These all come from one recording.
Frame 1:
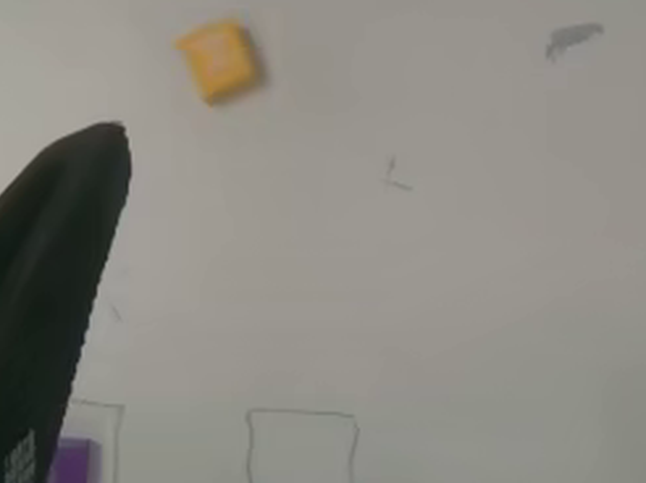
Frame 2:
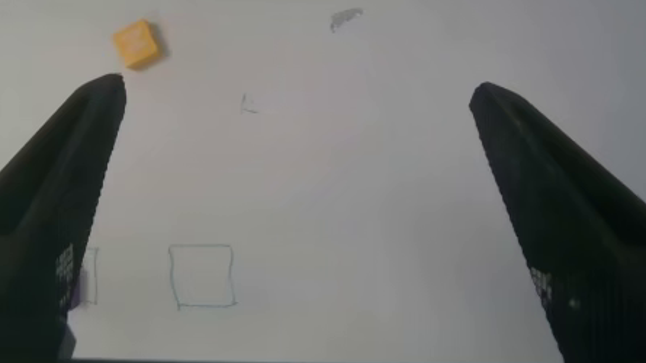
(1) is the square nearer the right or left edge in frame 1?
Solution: Left.
